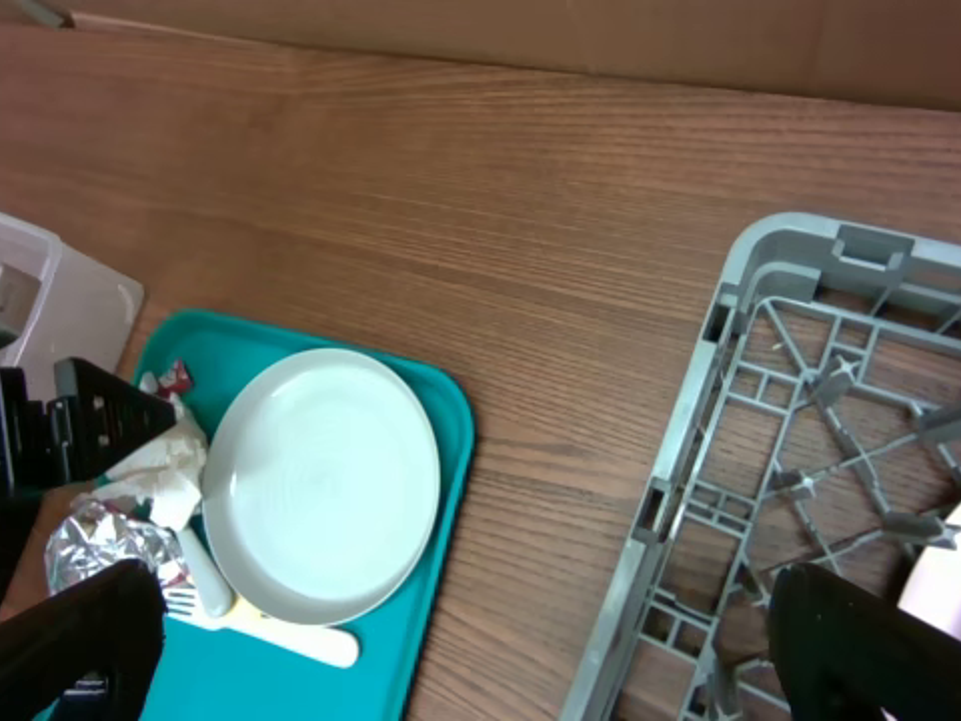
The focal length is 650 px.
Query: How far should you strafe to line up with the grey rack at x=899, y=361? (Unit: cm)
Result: 23.5 cm to the right
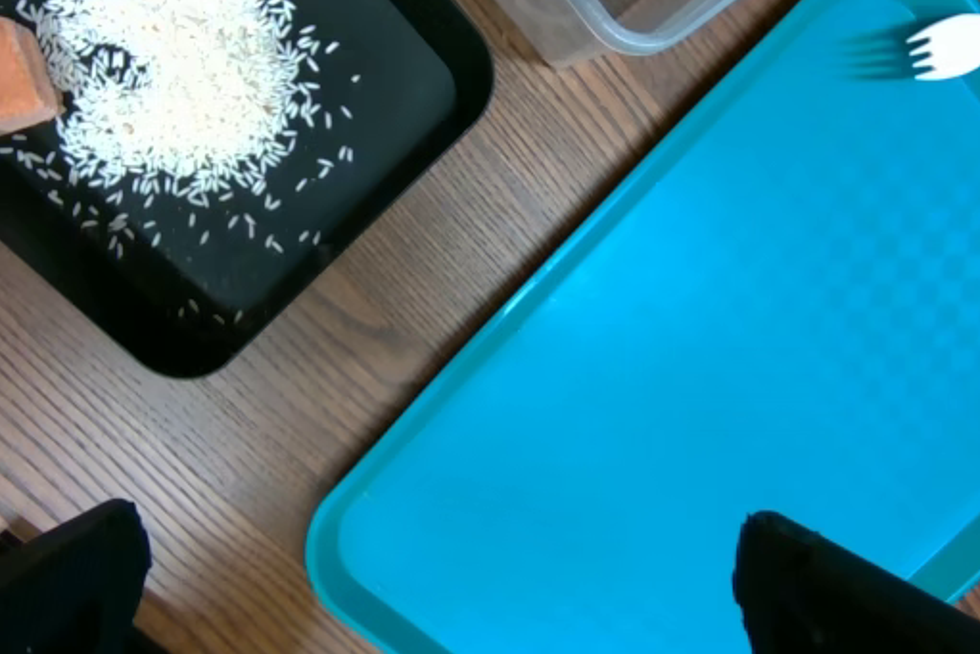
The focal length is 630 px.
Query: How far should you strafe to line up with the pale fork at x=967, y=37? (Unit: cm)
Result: 23.0 cm to the right
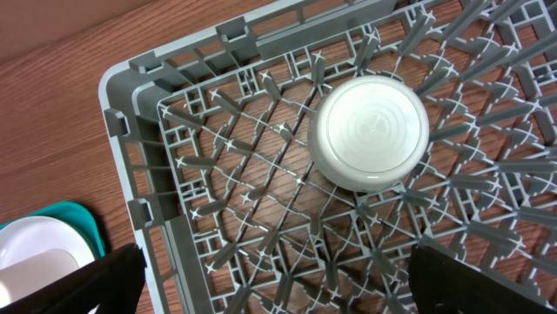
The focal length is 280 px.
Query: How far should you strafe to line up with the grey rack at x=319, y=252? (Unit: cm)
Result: 5.1 cm to the right
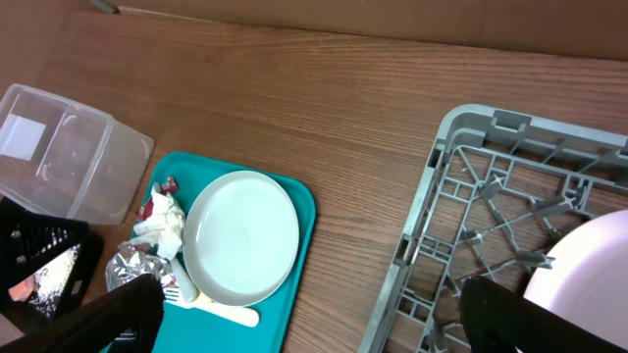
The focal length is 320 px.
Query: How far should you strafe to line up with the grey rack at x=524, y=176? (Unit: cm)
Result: 23.5 cm to the right
